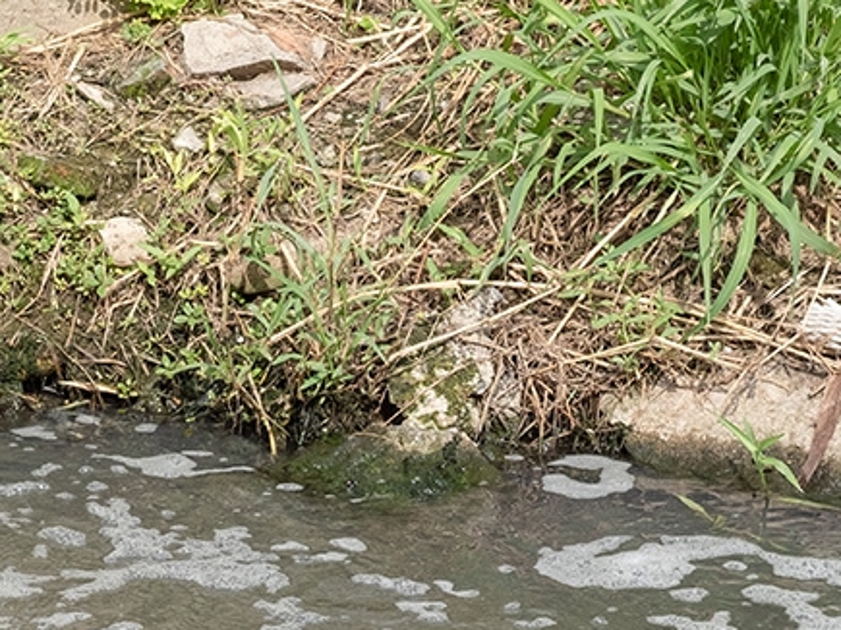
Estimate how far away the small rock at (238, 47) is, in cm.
589.5
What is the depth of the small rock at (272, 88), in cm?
587.5
